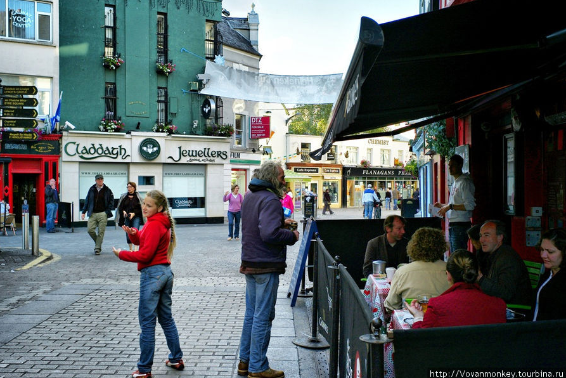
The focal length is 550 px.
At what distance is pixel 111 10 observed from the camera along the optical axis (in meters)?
27.0

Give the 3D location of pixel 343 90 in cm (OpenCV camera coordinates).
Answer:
(53, -86, 486)

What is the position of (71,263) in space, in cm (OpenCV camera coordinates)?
(-471, 166, 1235)

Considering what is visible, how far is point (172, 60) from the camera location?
28260 mm

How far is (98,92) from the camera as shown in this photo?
2645 cm

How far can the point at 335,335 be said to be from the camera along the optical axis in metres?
4.00

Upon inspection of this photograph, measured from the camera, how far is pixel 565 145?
6.60 m

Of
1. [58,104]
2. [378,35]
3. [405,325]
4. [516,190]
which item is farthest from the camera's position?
[58,104]

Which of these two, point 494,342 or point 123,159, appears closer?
point 494,342

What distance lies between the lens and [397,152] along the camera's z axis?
6366 cm

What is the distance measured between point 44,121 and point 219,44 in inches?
417

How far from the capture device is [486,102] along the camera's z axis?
6.98 m

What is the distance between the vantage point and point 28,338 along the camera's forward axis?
246 inches

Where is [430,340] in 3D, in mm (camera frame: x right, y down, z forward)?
(526, 538, 1976)

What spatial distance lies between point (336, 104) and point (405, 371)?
446 cm

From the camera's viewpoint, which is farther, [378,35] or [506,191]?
[506,191]

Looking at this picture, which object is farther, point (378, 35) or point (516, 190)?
point (516, 190)

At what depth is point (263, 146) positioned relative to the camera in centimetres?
3853

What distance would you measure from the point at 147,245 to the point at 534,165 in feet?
17.0

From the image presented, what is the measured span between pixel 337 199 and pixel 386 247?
48.6 metres

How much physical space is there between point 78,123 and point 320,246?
23.1m

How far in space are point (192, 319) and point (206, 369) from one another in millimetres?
2061

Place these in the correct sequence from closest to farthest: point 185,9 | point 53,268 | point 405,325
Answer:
point 405,325 → point 53,268 → point 185,9
